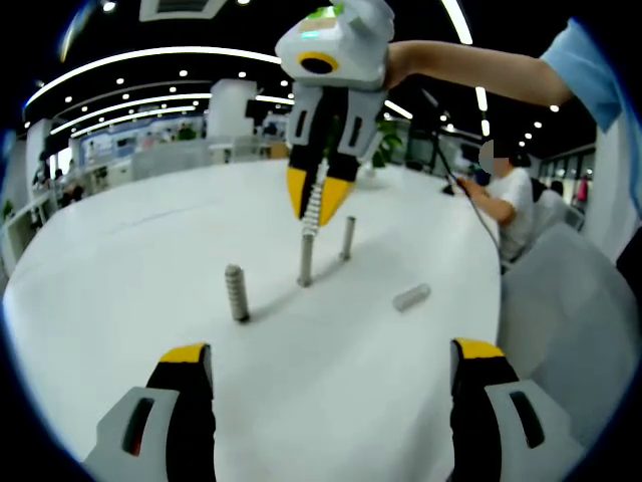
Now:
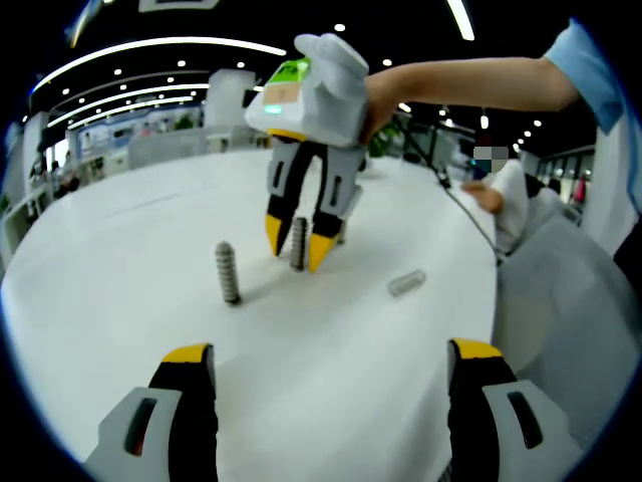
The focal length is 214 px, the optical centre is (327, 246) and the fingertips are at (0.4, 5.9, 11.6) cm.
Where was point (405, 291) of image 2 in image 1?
[411, 306]
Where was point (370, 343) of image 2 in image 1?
[376, 358]
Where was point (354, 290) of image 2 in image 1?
[360, 306]
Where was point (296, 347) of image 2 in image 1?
[304, 363]
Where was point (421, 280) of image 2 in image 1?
[426, 294]
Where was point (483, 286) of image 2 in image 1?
[487, 297]
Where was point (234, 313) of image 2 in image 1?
[243, 331]
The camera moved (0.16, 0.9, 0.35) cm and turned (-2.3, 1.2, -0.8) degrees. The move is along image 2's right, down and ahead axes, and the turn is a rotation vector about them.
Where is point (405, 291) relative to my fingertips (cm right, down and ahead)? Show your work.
Same point in image 1: (411, 306)
Lens distortion: small
Without the rotation = (411, 306) rotated by (2.3, -1.2, 0.8) degrees = (404, 298)
Shift in y = 298 - 291 = 7 px, too small to triangulate
Estimated depth ≈ 21.7 cm
Right of the camera ≈ 8.5 cm
Down from the camera ≈ 4.9 cm
From the fingertips = (right, down, depth) - fingertips = (8.5, 4.9, 21.7) - (0.4, 5.9, 11.6) = (8.1, -1.0, 10.1) cm
Is that point where the fingertips would close? no
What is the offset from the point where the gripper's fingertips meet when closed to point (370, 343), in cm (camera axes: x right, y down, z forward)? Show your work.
Same point in image 1: (376, 358)
Lens distortion: too large to triangulate
Estimated depth ≈ 15.6 cm
Right of the camera ≈ 3.4 cm
Down from the camera ≈ 7.8 cm
From the fingertips = (right, down, depth) - fingertips = (3.4, 7.8, 15.6) - (0.4, 5.9, 11.6) = (3.0, 1.9, 4.0) cm
Is that point where the fingertips would close? no
